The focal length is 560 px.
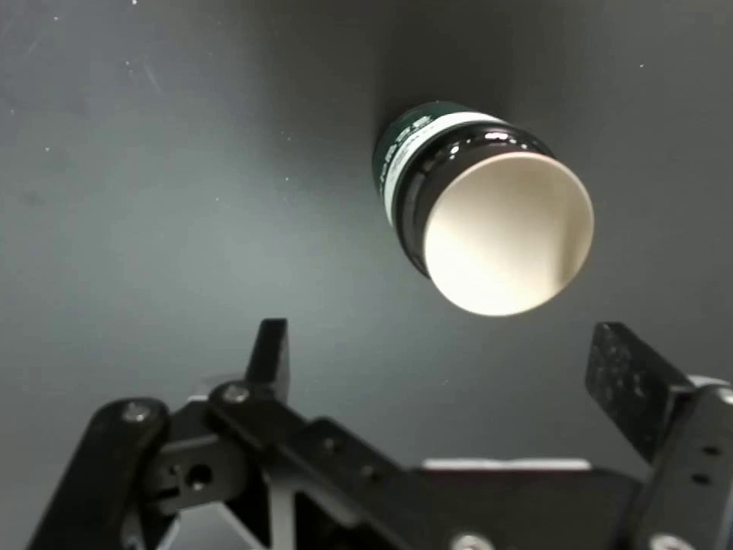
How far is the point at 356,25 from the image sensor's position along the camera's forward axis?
259 millimetres

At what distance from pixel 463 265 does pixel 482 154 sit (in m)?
0.03

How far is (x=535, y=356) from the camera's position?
13.40 inches

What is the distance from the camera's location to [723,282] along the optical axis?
329 millimetres

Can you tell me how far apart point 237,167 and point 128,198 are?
5.8cm

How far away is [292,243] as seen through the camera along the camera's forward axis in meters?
0.30

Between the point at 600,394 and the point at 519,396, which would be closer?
the point at 600,394

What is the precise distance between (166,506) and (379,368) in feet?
0.76

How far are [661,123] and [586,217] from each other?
0.15 m

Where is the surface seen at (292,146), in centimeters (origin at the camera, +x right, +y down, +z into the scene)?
(-3.7, -6.5, 27.9)

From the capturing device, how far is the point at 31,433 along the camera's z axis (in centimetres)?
32.8

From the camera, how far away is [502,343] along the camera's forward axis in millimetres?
335

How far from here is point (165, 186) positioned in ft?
0.92

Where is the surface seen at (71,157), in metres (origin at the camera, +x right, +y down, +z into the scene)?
(-0.146, -0.058, 0.270)

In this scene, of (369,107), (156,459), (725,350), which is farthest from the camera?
(725,350)

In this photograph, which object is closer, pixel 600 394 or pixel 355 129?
pixel 600 394

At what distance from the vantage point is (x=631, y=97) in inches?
11.23

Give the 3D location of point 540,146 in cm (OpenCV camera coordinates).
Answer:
(5.7, -4.2, 18.7)

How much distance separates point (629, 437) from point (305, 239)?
195mm

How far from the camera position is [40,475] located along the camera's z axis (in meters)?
0.34

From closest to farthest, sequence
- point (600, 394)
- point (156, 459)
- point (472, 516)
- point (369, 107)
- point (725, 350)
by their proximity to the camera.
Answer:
point (472, 516) < point (156, 459) < point (600, 394) < point (369, 107) < point (725, 350)

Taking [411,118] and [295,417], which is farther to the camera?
[411,118]

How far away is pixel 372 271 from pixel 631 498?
227 millimetres
